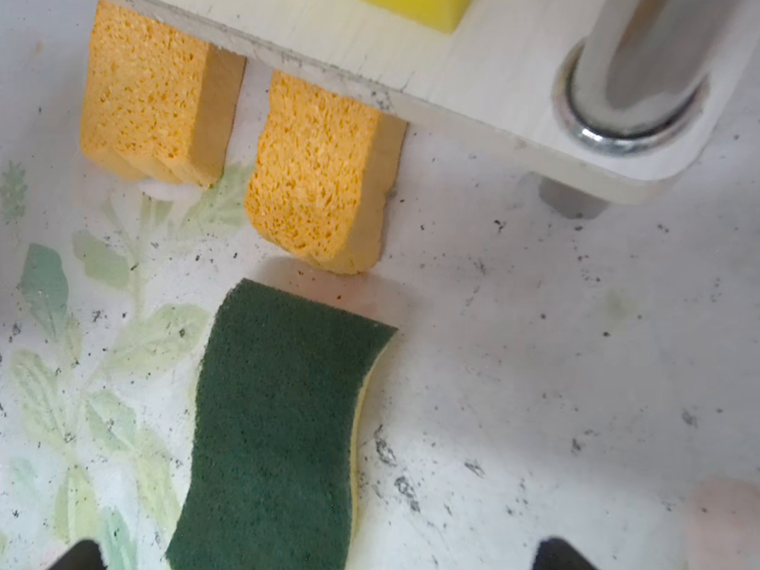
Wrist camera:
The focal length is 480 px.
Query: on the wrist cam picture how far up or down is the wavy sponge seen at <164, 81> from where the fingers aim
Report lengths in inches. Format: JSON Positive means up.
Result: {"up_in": 2.8}
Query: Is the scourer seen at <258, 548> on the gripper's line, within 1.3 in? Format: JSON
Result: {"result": false}
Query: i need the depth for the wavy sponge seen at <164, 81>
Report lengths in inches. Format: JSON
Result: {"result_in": 8.1}
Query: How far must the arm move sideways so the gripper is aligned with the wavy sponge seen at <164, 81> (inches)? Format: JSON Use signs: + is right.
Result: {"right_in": -2.5}
